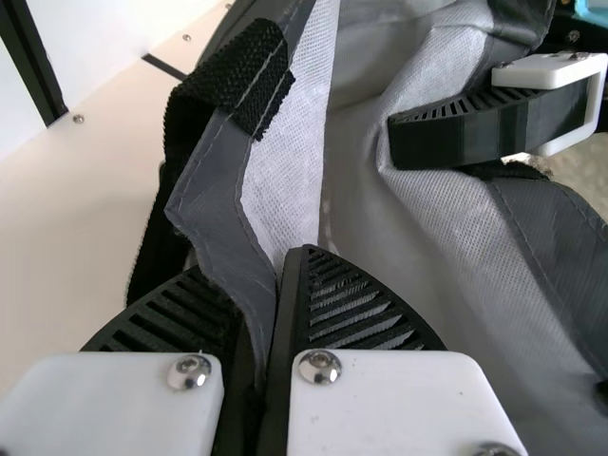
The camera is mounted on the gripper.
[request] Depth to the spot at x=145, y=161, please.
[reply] 51.9 centimetres.
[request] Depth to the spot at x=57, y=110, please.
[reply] 50.4 centimetres.
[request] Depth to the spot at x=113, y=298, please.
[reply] 42.5 centimetres.
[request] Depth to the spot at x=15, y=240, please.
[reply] 42.5 centimetres.
